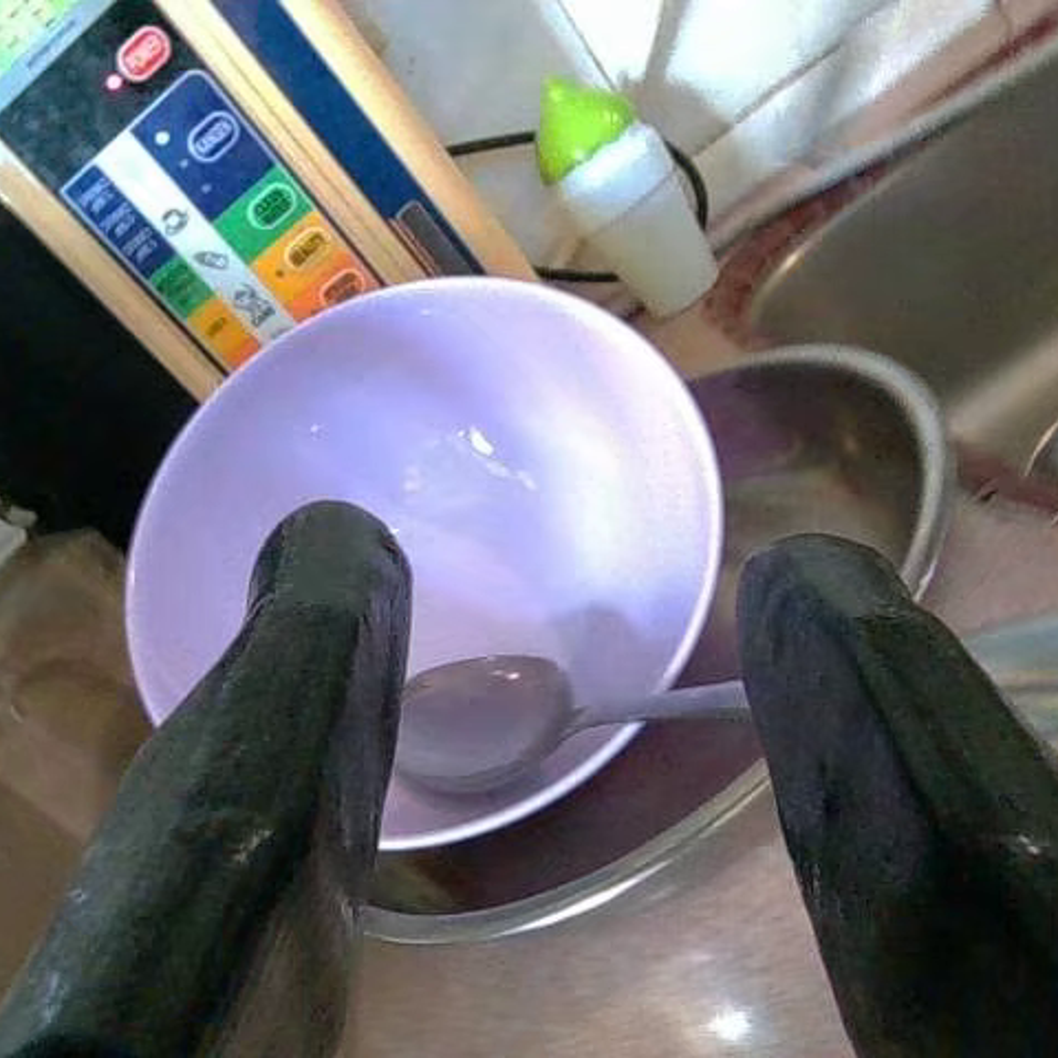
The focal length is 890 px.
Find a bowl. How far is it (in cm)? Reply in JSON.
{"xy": [532, 450], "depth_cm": 24.6}
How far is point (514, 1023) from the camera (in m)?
0.177
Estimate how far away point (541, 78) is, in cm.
45.2
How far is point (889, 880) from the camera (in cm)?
6.8
